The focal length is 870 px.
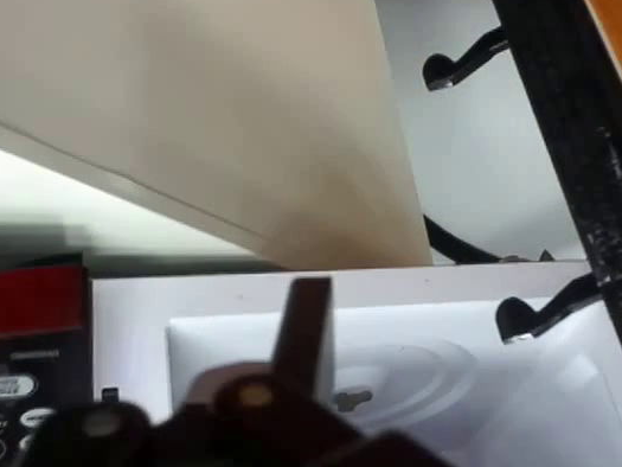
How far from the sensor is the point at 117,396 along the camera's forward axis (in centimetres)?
48.0

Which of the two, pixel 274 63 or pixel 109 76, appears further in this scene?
pixel 274 63

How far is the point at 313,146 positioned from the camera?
0.692 meters

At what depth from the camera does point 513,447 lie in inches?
26.60

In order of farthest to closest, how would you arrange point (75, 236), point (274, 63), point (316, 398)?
point (274, 63), point (75, 236), point (316, 398)

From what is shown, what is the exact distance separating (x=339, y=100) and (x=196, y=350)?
0.989 feet

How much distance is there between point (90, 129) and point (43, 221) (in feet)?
0.190

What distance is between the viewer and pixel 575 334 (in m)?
0.634

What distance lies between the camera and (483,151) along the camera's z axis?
3.942 ft

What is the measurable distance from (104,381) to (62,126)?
5.60 inches

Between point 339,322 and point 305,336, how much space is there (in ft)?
1.383

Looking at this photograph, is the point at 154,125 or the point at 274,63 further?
the point at 274,63

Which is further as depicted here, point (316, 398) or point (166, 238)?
point (166, 238)

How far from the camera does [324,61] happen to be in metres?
0.788

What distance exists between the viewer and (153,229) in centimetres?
53.3

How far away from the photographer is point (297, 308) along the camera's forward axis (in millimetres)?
145

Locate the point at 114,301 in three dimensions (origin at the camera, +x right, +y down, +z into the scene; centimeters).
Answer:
(-11.1, 3.9, 51.7)

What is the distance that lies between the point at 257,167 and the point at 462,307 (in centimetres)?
17.5

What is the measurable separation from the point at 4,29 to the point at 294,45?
30.0 centimetres

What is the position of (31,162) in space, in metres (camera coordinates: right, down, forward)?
(-0.144, -0.037, 0.476)

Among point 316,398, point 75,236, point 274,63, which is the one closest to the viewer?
point 316,398

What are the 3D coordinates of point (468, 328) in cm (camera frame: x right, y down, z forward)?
(11.0, 6.6, 59.8)

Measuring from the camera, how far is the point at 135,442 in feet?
0.361
